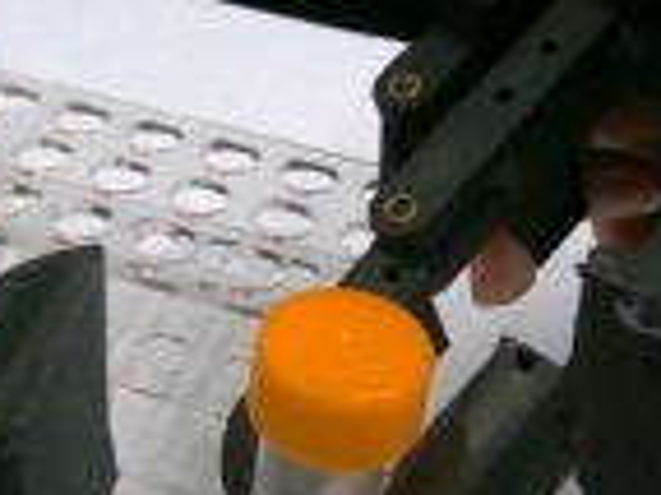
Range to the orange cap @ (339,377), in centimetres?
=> 11.1 centimetres or so.
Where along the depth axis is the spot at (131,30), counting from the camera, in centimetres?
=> I'd say 52.0 centimetres.
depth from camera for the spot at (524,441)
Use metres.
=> Roughly 0.129 metres.
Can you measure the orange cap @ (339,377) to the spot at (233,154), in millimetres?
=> Somewhere around 196 millimetres.
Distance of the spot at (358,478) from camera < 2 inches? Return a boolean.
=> False
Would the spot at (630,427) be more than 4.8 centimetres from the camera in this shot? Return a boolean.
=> True
